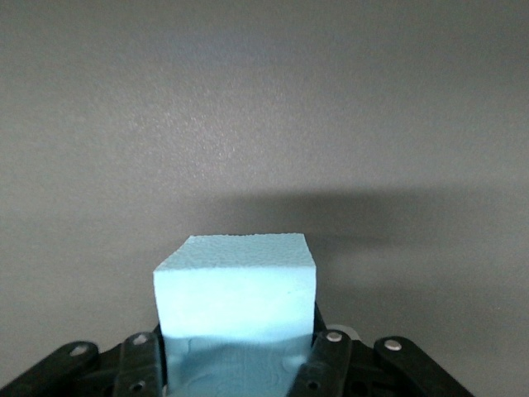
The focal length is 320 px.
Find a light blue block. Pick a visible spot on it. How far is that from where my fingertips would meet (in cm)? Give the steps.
Where the fingertips would meet: at (246, 323), depth ≈ 16.4 cm
Light blue block: at (235, 295), depth ≈ 11.2 cm
Forward = object depth - fingertip depth = 11.2 - 16.4 = -5.2 cm
Right of the fingertips ≈ -0.1 cm
Down from the fingertips ≈ -2.9 cm
Straight-line distance = √(forward² + right² + down²) = √((-5.2)² + (-0.1)² + (-2.9)²) = 6.0 cm
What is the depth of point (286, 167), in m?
0.164
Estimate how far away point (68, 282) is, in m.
0.172
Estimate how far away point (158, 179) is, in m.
0.167
